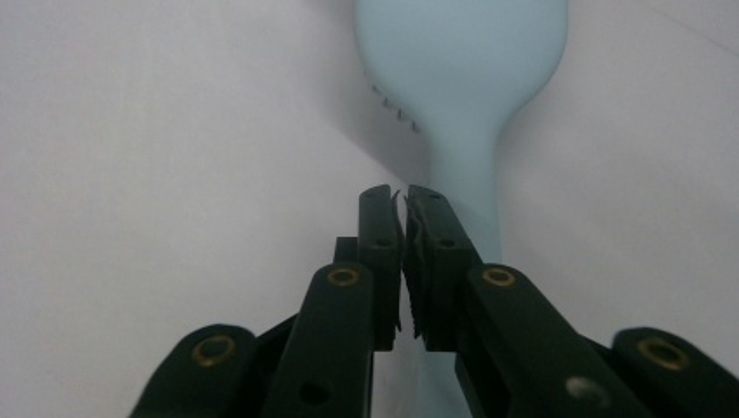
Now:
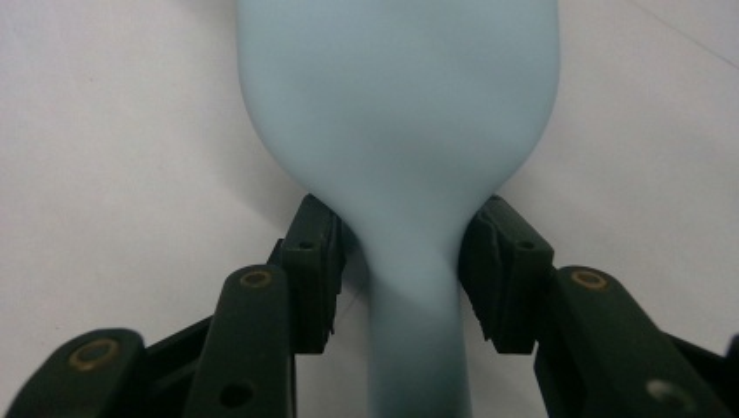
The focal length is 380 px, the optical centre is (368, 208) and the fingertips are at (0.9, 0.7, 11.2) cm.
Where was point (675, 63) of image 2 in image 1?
[672, 41]
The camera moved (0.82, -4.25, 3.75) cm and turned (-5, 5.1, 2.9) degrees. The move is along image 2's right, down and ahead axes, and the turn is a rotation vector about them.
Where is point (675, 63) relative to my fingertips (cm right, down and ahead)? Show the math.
In image 1: (672, 41)
Lens distortion: small
Without the rotation = (672, 41) rotated by (5, -5.1, -2.9) degrees = (622, -2)
Parallax in y = -2 - 63 = -65 px
Pixels from centre = -2 - 208 = -210 px
Depth = (focal length * move down - pixels from centre * move ahead) / parallax = (380 * (-4.25) - (-210) * 3.75) / (-65) = (-1615 - (-787.5)) / (-65) = -827.5 / (-65) = 12.7 cm
Right of the camera = (x - centre x) * depth / focal length = (675 - 368) * 12.7 / 380 = 10.3 cm
Down from the camera = (y - centre y) * depth / focal length = (63 - 208) * 12.7 / 380 = -4.8 cm
Offset = (right, down, depth) - fingertips = (10.3, -4.8, 12.7) - (0.9, 0.7, 11.2) = (9.4, -5.5, 1.5) cm
Would the fingertips close on that exact spot? no
